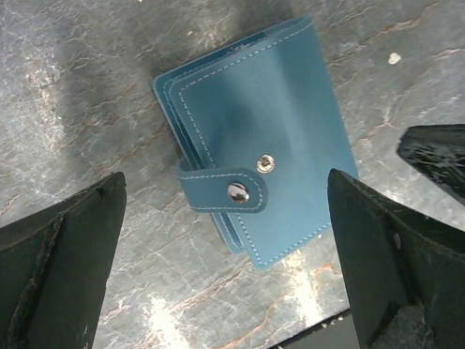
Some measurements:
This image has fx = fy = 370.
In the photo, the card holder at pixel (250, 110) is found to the right of the gripper.
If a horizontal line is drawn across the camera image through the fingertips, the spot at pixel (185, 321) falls below it.
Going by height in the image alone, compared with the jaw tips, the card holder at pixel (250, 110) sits higher.
